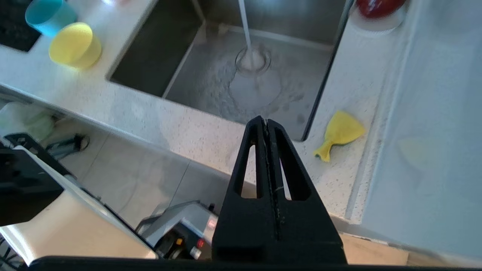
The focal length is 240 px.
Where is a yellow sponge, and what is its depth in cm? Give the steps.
Location: (339, 134)
Endpoints: (324, 161), (353, 116)
Size in the image = √((353 - 324)² + (161 - 116)²) = 54 px
True size ≈ 10.4 cm
Distance = focal length · true size / size in the image = 240 · 10.4 / 54 = 46.2 cm
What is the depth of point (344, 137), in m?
0.447
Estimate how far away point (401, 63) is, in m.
0.458
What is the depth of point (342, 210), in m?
0.402
